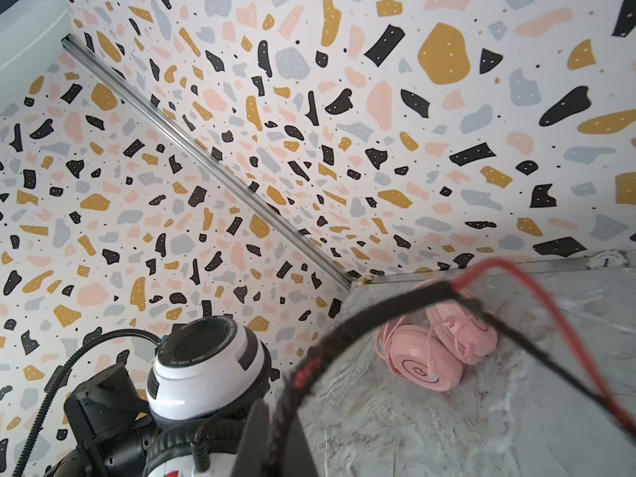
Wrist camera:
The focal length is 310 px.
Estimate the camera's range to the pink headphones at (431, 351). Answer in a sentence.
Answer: The image puts the pink headphones at (431, 351) at a depth of 460mm.
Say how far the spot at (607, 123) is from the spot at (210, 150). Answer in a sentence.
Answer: From the spot at (607, 123) to the spot at (210, 150) it is 722mm.
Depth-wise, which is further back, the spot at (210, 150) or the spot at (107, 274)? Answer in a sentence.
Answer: Between the spot at (210, 150) and the spot at (107, 274), the object deeper in the scene is the spot at (210, 150).
